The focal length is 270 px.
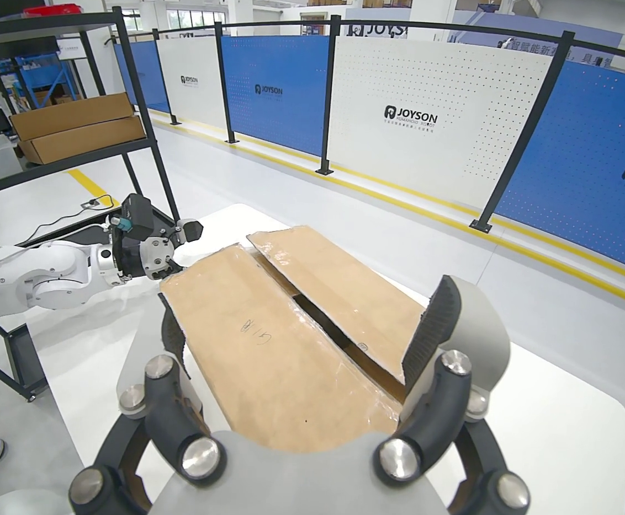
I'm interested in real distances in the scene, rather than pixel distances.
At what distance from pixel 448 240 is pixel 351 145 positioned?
119.5 centimetres

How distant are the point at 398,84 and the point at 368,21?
52.4 cm

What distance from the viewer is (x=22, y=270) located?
35.9 centimetres

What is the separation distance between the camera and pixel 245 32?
2.61 meters

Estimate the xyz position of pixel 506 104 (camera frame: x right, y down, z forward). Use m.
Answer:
(1.220, -0.958, 1.649)

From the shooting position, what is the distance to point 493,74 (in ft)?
5.34

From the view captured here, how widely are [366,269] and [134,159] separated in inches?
119.72

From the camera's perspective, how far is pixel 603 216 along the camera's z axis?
5.087 feet

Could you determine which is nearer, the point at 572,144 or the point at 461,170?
the point at 572,144

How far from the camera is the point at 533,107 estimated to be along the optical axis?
1.57 meters

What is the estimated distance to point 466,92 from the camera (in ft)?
5.77

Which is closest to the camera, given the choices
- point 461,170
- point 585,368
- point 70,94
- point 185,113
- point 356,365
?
point 356,365

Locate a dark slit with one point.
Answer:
(319, 319)

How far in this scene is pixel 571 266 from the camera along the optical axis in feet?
5.53

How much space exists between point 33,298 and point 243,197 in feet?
6.24

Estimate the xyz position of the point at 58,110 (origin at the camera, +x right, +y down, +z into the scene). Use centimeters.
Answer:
(-67.2, -39.0, 67.6)

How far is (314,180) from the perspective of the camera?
8.300ft
